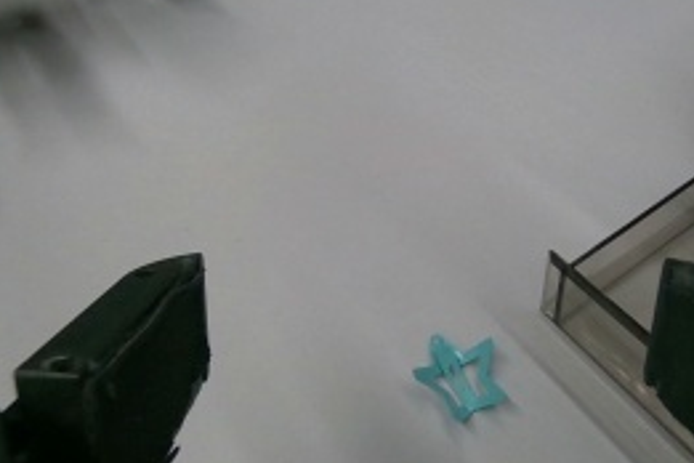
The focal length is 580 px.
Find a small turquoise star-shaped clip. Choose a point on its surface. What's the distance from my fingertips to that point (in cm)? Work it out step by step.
Where the fingertips would meet: at (414, 275), depth ≈ 11.2 cm
Small turquoise star-shaped clip: at (456, 376), depth ≈ 16.8 cm
Forward = object depth − fingertip depth = 16.8 − 11.2 = 5.6 cm
Right of the fingertips ≈ 1.6 cm
Down from the fingertips ≈ 3.2 cm
Straight-line distance = √(forward² + right² + down²) = √(5.6² + 1.6² + 3.2²) = 6.6 cm
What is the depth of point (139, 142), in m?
0.261
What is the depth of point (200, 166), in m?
0.244
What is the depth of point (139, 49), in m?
0.314
